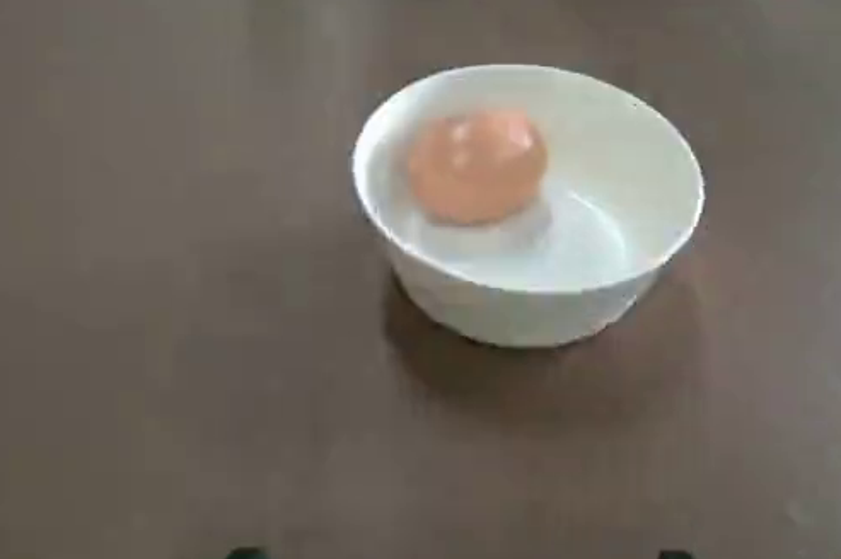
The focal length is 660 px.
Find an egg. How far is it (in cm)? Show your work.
Position in the image: (478, 164)
Edges: (409, 181), (546, 155)
Apparent size = sqrt((546 - 409)^2 + (181 - 155)^2) = 139 px
Real size: about 5.4 cm
Depth = focal length * real size / apparent size = 660 * 5.4 / 139 = 25.6 cm
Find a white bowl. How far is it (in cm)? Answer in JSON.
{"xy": [551, 275], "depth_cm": 25.6}
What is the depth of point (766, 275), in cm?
26.8
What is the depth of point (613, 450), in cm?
21.7
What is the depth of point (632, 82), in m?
0.340
